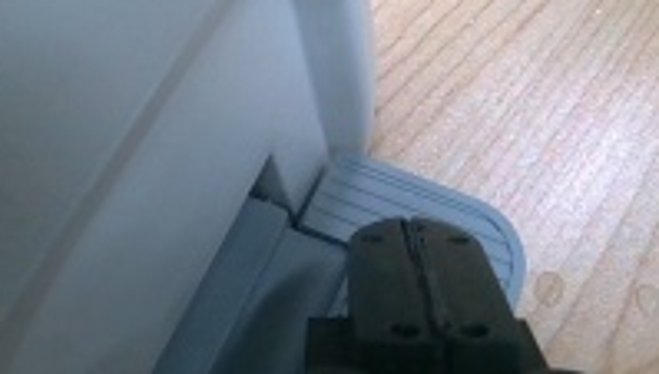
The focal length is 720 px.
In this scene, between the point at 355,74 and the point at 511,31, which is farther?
the point at 511,31

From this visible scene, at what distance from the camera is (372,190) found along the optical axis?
0.12 metres

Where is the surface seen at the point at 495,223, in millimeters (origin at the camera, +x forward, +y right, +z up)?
(120, 28, -6)

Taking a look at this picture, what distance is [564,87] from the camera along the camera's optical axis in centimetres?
14.7

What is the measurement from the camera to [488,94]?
0.15 metres

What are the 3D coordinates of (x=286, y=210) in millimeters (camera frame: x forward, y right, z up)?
(115, -7, -4)

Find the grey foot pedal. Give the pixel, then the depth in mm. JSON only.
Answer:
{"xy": [425, 200], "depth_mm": 122}

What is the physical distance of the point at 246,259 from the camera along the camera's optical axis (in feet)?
0.36

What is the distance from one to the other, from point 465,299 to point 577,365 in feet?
0.15

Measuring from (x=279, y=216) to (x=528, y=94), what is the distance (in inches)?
2.55

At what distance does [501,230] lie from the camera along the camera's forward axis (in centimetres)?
12.1

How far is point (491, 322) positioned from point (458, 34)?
0.304 ft

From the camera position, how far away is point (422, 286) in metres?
0.09

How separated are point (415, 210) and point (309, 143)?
2.0 cm

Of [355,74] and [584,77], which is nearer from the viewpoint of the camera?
[355,74]

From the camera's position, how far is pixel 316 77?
0.353 ft

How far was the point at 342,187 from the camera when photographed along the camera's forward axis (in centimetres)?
12.5
